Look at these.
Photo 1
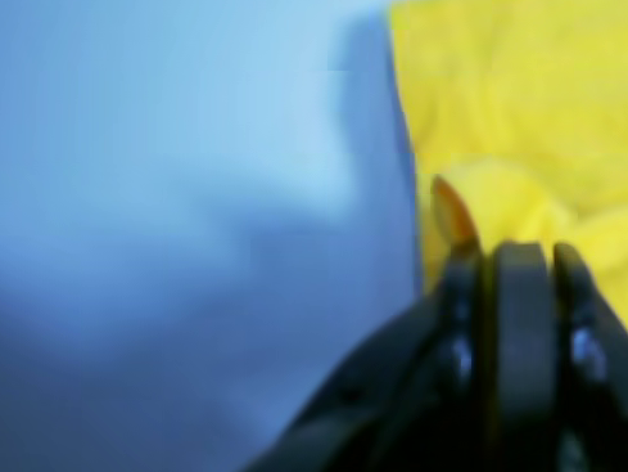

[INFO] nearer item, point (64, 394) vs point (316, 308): point (316, 308)
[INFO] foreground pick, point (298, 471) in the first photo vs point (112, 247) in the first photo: point (298, 471) in the first photo
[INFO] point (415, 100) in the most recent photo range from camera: 202 millimeters
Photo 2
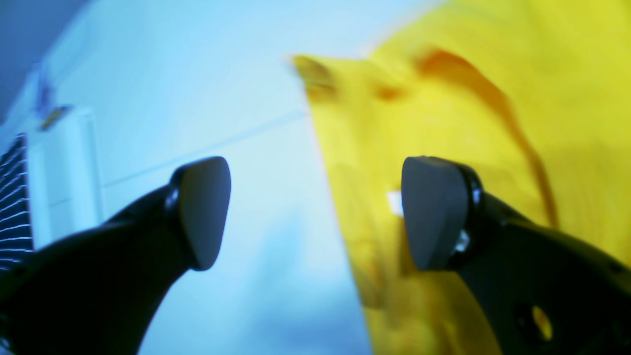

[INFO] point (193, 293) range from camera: 256 millimeters
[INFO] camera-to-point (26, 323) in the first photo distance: 261 millimeters
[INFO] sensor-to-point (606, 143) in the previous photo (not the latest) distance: 180 millimeters
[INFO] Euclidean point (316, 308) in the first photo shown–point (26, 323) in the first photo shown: 104 millimeters
